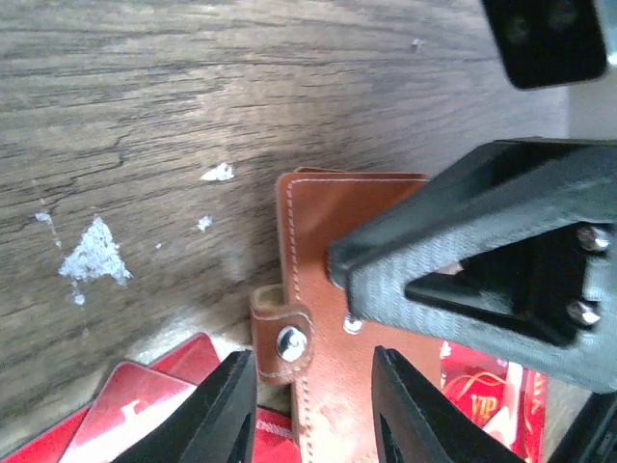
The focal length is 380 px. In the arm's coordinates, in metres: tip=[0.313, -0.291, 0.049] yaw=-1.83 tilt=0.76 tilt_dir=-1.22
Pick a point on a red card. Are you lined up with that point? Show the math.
Red card: pixel (138, 397)
Going straight down, the gripper lands at: (266, 348)
Error right in the picture ~ -0.033 m
Error up in the picture ~ -0.011 m
Picture right, in the arm's axes = (cos(yaw), sin(yaw)) = (cos(-1.83), sin(-1.83)) = (-0.256, -0.967)
Picture up, in the arm's axes = (-sin(yaw), cos(yaw)) = (0.967, -0.256)
Move = error right * picture right + error up * picture up = -0.033 * (-0.256, -0.967) + (-0.011) * (0.967, -0.256) = (-0.002, 0.035) m
Target = tip + move = (0.313, -0.291) + (-0.002, 0.035) = (0.311, -0.256) m
Distance to move = sqrt((-0.002)**2 + 0.035**2) = 0.035 m
Lined up (within 0.02 m)? 0.035 >= 0.02, so no
